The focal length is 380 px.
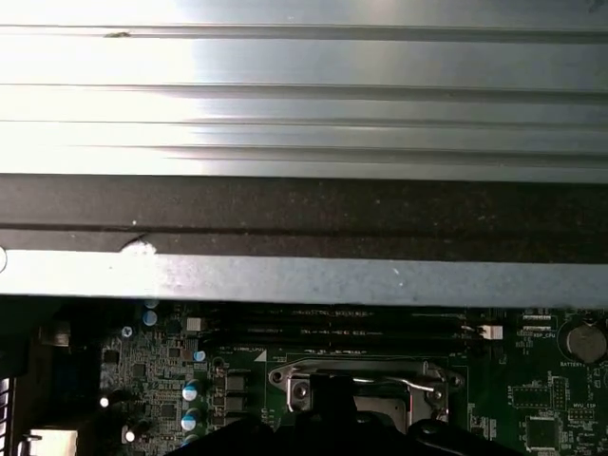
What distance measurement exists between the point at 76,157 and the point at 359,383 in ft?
0.724

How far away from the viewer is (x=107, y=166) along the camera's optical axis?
0.783 ft

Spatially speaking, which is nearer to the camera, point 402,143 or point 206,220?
point 206,220

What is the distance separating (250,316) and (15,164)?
18.5 cm

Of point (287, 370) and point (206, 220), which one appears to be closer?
point (206, 220)

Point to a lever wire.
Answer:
(404, 382)

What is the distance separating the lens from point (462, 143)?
233mm

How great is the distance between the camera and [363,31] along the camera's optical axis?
9.29 inches

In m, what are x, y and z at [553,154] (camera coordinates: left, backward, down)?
(-0.155, -0.230, -0.049)

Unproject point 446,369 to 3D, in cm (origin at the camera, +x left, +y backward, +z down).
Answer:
(-7.6, -19.8, 7.2)

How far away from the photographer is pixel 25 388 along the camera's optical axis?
173mm

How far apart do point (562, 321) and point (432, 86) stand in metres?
0.155

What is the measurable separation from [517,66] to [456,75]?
0.039 metres

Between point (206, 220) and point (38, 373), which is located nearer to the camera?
point (206, 220)

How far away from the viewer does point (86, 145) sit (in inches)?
9.40

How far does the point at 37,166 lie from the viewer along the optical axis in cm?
24.0

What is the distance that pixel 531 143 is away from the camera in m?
0.231

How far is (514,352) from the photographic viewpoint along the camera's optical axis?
0.198 metres
